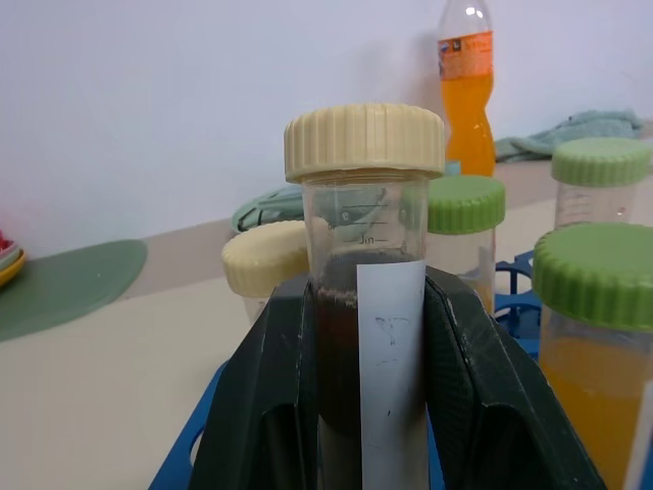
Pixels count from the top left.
What distance separates the point at (450,79) from the point at (443,331)? [cm] Use a full sentence.
=> The actual distance between the point at (450,79) and the point at (443,331) is close to 47.3 cm.
Distance of the test tube at (364,142) from the lens? [cm] Use a full sentence.
=> The depth of the test tube at (364,142) is 7.1 cm.
What's the depth of the point at (328,403) in this frame? [cm] Use a full sentence.
=> The photo places the point at (328,403) at a depth of 8.2 cm.
